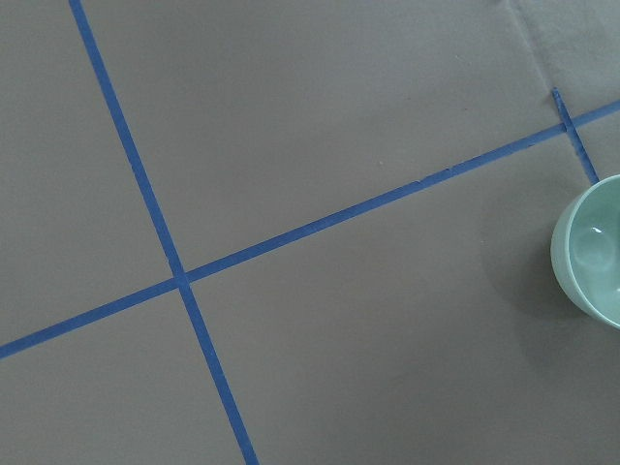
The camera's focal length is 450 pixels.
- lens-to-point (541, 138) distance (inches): 17.4
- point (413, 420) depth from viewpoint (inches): 15.8
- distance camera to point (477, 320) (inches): 16.4
